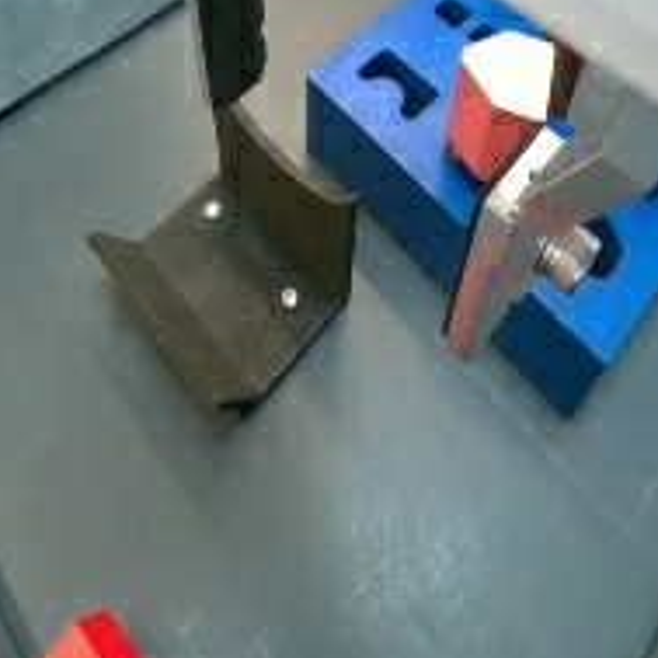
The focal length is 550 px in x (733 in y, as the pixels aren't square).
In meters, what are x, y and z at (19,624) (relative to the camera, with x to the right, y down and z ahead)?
(-0.151, 0.109, 0.265)

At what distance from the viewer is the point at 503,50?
0.30m

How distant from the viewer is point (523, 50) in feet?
0.98

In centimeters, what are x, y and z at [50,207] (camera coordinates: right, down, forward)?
(-19.5, -6.4, 37.0)

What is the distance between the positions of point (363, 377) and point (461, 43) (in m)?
0.20

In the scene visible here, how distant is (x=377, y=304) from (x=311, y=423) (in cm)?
7.4

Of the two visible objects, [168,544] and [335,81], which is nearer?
[168,544]

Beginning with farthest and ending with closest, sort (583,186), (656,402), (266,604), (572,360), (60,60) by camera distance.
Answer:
(60,60) > (656,402) > (572,360) > (266,604) > (583,186)

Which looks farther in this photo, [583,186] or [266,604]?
[266,604]

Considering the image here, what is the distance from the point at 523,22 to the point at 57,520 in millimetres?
391

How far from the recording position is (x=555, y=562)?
28.7 cm

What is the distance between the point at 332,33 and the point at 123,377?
282 millimetres

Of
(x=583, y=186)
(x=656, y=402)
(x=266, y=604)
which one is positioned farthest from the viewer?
(x=656, y=402)

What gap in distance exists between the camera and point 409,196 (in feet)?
1.10

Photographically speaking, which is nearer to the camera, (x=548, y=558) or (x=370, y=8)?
(x=548, y=558)

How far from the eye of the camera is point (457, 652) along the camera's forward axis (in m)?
0.27

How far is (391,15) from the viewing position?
1.279 ft

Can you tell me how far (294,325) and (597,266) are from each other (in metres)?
0.19

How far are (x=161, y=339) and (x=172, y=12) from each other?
0.916 ft

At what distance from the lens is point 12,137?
396mm

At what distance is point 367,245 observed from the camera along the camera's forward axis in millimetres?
366

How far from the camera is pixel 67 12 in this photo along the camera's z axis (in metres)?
0.42

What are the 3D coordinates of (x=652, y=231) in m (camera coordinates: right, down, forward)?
(0.187, -0.042, 0.315)
